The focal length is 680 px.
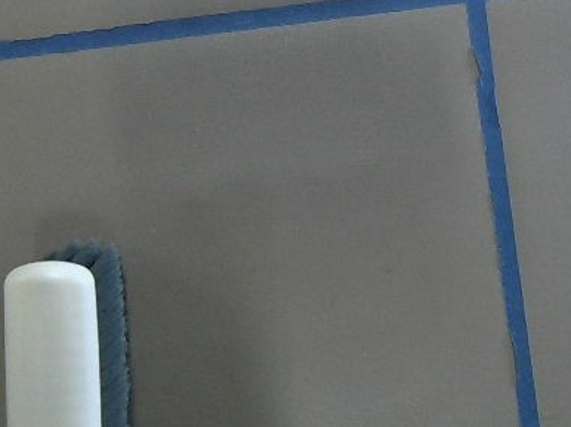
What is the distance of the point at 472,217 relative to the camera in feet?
1.152

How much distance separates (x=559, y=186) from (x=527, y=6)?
0.316 ft

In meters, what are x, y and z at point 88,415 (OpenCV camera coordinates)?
(-0.085, 0.088, 0.306)

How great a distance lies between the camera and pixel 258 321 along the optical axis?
358mm

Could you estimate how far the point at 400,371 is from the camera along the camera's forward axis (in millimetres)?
354

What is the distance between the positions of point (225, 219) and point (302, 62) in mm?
91

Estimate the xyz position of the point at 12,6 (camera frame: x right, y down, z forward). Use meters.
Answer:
(-0.141, -0.107, 0.363)

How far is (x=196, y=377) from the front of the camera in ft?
1.179

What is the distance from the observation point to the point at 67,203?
1.189 ft

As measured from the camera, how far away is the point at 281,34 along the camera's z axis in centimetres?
35.6

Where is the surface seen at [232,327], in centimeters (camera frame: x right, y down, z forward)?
(-2.7, 5.9, 35.8)

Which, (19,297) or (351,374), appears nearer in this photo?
(19,297)

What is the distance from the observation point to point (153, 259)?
36.0 centimetres

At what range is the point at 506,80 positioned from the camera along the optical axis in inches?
13.77

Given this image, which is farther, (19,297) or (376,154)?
(376,154)

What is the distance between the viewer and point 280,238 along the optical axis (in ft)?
1.171

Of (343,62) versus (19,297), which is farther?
(343,62)

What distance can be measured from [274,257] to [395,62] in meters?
0.120

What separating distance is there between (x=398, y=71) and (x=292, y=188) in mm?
83

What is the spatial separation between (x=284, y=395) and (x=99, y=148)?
16.0 cm

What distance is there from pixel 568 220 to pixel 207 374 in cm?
20.4
